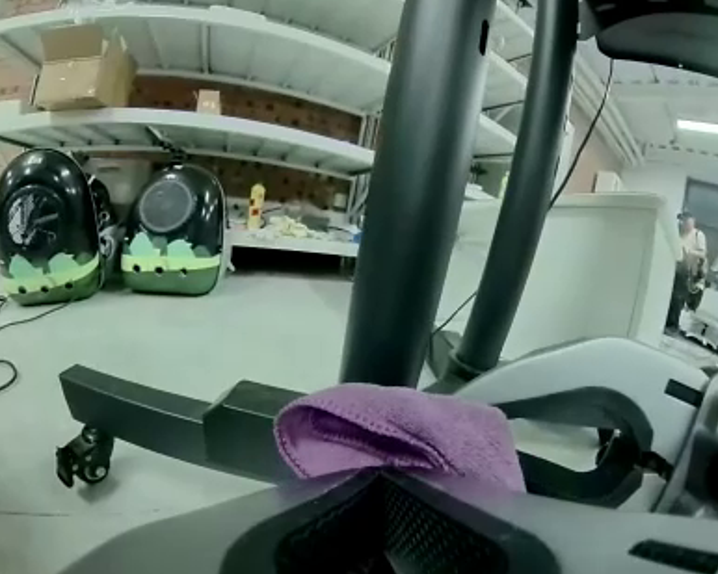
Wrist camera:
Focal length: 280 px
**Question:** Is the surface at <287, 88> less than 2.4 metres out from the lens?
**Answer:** yes

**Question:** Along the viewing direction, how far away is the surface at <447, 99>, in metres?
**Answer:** Measured from the camera, the surface at <447, 99> is 0.115 metres away.

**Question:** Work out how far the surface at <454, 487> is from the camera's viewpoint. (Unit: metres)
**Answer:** The surface at <454, 487> is at a depth of 0.076 metres.

